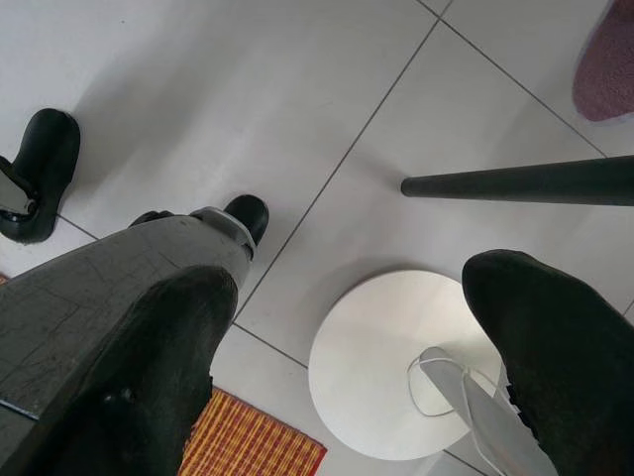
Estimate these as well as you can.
**Would you say the point at (579, 287) is behind the point at (275, 28), depth-wise, from the camera's view? Yes or no?**
no

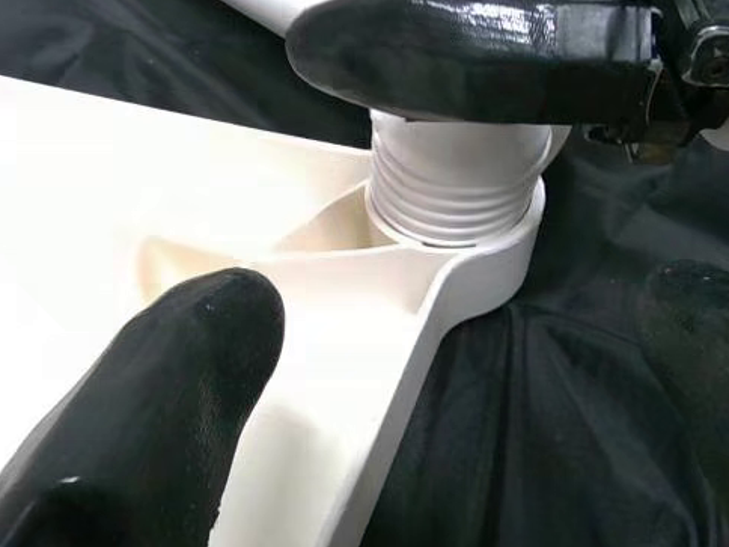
**Would you say the point at (558, 442) is behind the point at (231, 341), depth-wise, from the camera's view? Yes or no?**
yes

